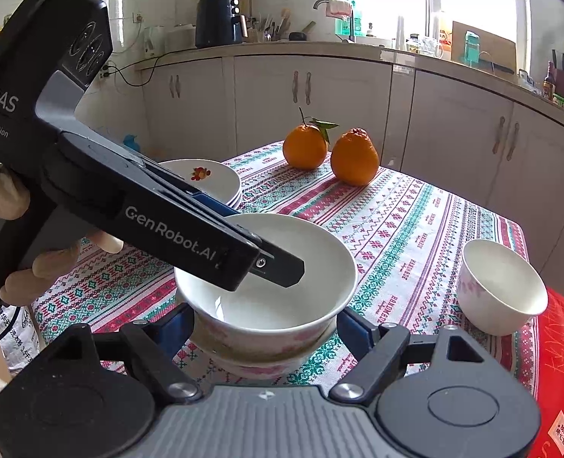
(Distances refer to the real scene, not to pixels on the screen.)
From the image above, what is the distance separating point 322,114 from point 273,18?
889mm

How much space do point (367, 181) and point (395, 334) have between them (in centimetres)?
38.4

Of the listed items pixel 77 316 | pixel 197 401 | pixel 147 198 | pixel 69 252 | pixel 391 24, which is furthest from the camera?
pixel 391 24

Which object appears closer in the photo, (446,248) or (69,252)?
(69,252)

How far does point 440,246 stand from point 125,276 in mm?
381

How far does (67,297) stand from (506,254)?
1.559ft

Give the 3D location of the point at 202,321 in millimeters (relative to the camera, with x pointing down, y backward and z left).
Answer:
(44, -124, 37)

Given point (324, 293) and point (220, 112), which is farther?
point (220, 112)

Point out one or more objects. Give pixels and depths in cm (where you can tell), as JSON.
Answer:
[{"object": "white bowl", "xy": [295, 298], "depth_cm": 18.1}, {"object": "smaller flowered bowl", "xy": [503, 283], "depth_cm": 23.5}, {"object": "red box", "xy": [556, 381]}]

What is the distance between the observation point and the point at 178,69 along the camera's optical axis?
54.56 inches

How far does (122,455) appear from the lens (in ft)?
0.097

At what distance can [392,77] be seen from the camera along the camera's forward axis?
87.6 cm

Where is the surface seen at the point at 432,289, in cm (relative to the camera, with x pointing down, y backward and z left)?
(6.2, -26.3, -15.9)

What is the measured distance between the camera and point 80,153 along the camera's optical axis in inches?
2.67

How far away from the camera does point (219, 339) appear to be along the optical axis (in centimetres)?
12.6

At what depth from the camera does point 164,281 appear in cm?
25.9

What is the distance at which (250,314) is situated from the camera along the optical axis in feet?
0.576

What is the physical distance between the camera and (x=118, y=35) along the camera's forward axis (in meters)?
1.274
